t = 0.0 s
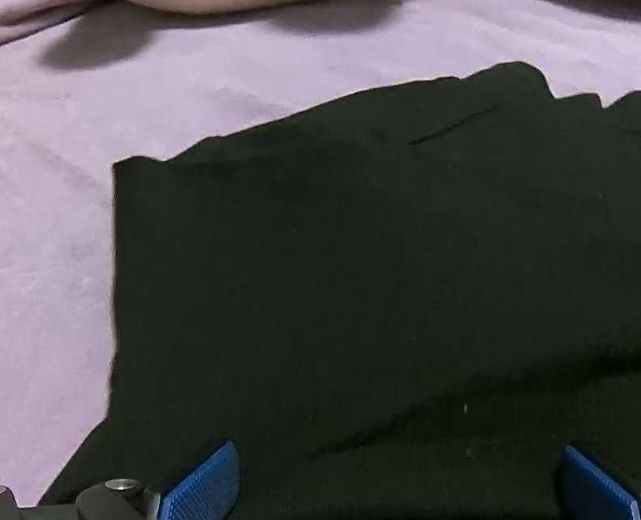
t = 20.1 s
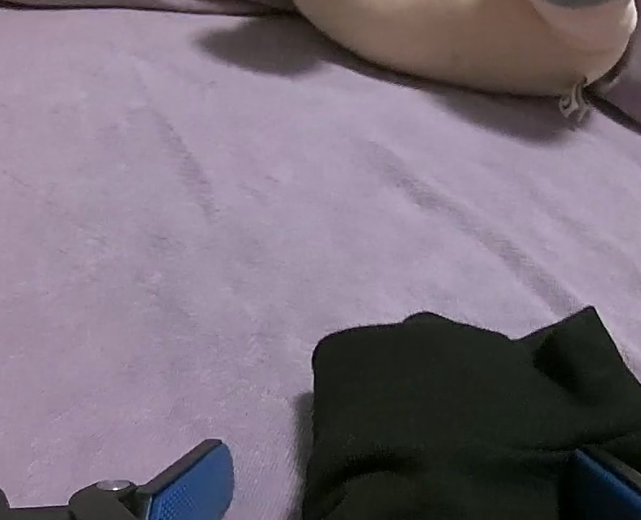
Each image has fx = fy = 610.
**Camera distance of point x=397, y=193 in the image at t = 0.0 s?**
Roughly 0.219 meters

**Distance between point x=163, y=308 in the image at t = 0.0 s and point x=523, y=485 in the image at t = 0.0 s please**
Roughly 0.125 meters

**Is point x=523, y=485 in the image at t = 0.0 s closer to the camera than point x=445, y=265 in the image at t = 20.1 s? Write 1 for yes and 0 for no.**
1

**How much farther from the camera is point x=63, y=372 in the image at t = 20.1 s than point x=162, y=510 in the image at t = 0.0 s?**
0.062 meters

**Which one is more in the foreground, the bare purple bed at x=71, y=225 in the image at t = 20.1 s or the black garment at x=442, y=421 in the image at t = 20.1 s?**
The black garment

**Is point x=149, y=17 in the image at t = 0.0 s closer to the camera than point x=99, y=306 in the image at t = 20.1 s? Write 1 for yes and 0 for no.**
0

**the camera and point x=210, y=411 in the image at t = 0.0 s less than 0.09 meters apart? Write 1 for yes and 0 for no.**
0

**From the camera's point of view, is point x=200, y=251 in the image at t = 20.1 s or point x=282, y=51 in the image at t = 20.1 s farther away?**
Point x=282, y=51 in the image at t = 20.1 s

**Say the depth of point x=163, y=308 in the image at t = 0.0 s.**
Roughly 0.196 meters

